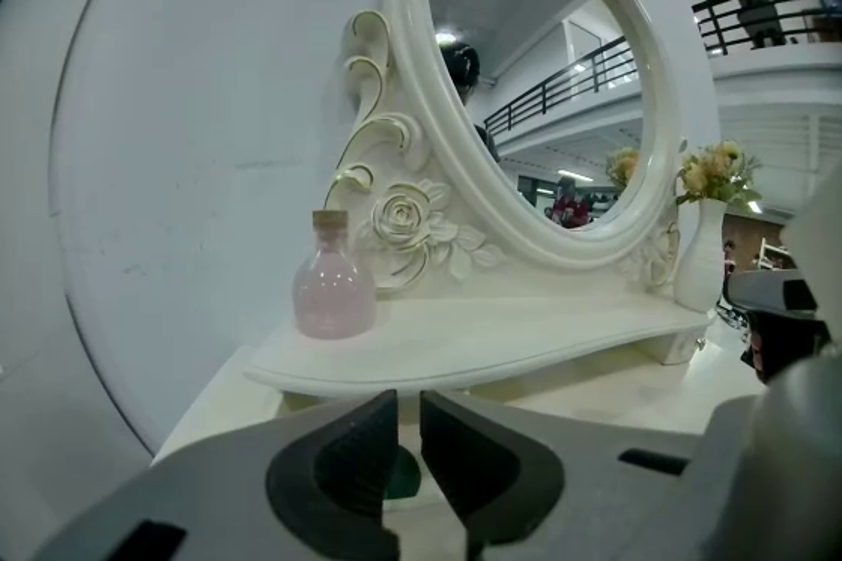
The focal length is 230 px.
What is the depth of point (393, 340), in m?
0.186
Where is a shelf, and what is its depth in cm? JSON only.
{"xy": [523, 340], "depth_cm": 19.0}
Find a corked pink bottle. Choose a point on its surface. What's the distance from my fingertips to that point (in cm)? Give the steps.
Where the fingertips would meet: at (421, 384), depth ≈ 11.0 cm
Corked pink bottle: at (334, 294), depth ≈ 17.9 cm
Forward = object depth − fingertip depth = 17.9 − 11.0 = 6.9 cm
Right of the fingertips ≈ -6.6 cm
Down from the fingertips ≈ -4.3 cm
Total distance = √(forward² + right² + down²) = √(6.9² + (-6.6)² + (-4.3)²) = 10.5 cm
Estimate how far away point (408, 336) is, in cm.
19.4
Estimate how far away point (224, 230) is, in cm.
25.0
